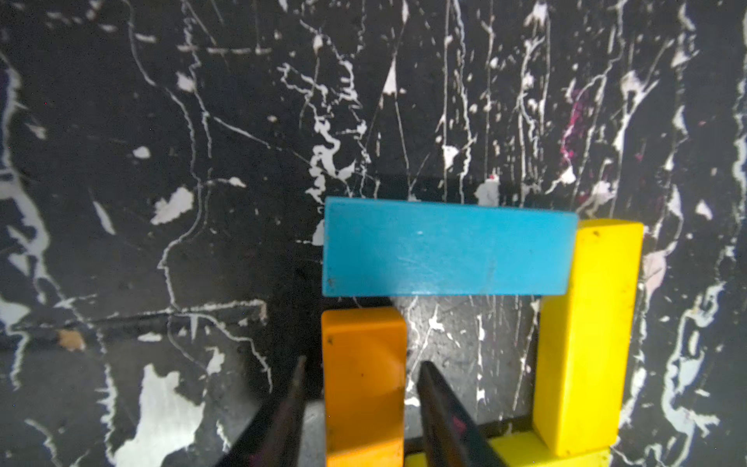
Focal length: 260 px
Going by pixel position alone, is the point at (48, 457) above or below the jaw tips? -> below
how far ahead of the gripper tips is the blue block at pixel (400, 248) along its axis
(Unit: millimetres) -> around 8 millimetres
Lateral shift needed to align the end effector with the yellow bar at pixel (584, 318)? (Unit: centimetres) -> 8.1 centimetres to the right
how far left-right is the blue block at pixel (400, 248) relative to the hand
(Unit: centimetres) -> 1.1 centimetres to the right
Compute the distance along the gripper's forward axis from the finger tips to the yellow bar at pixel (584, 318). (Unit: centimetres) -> around 1.0 centimetres
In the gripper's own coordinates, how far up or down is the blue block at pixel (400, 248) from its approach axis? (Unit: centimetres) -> 4.6 centimetres up
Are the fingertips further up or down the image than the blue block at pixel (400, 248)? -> down
